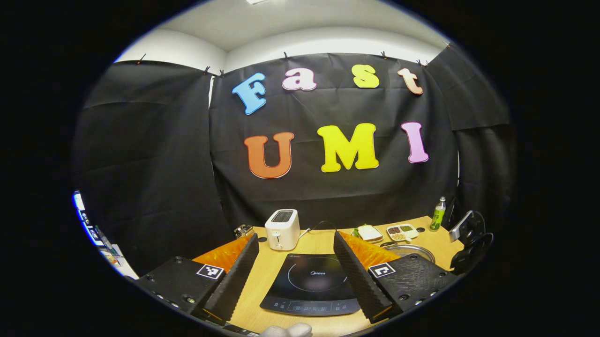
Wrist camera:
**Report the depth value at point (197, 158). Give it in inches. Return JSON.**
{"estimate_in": 30.6}

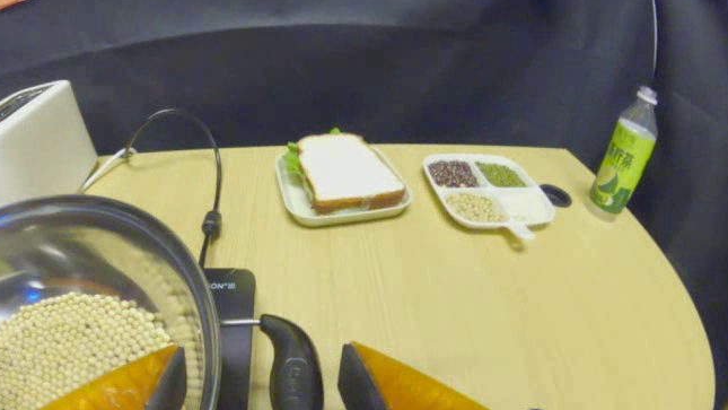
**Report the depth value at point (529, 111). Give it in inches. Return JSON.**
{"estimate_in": 27.8}

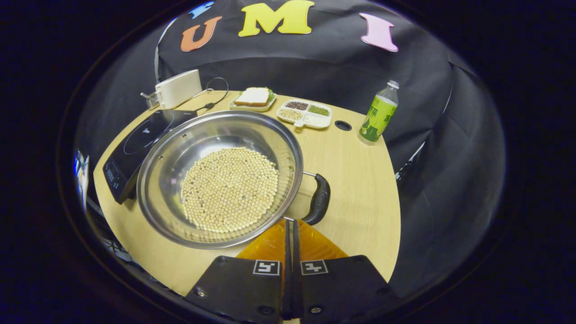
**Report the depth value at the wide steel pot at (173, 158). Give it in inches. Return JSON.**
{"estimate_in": 8.1}

